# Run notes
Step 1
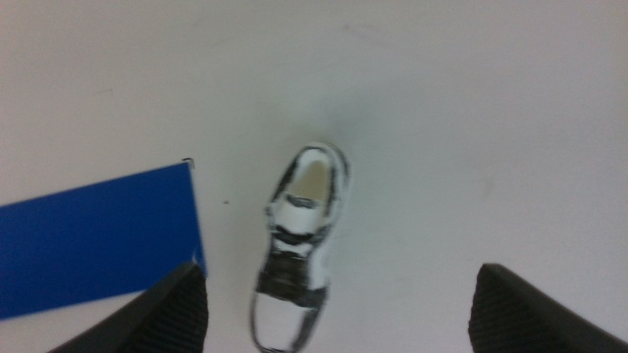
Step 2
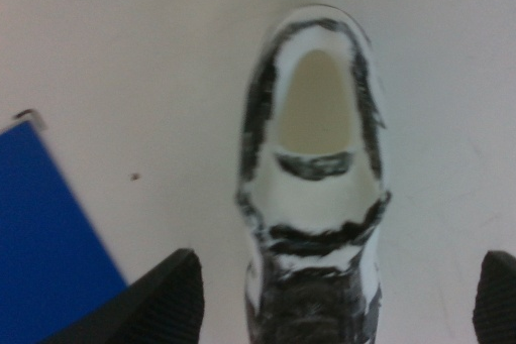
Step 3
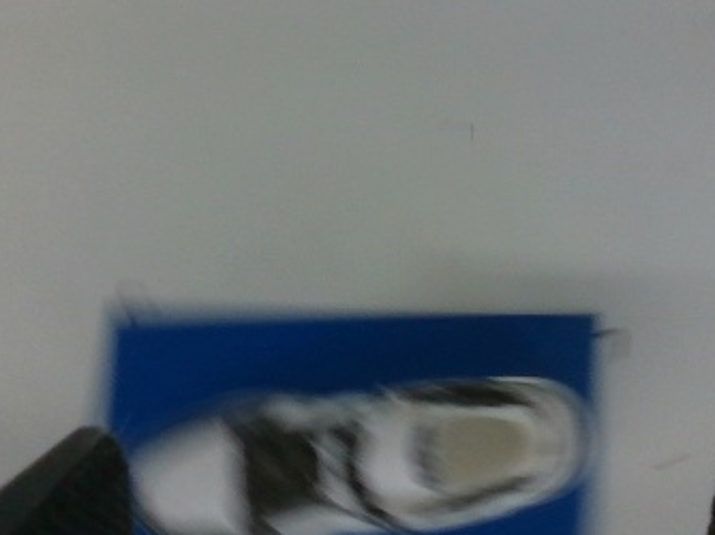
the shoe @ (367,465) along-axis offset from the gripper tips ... 17.2 cm
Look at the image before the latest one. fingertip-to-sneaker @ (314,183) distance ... 3.4 cm
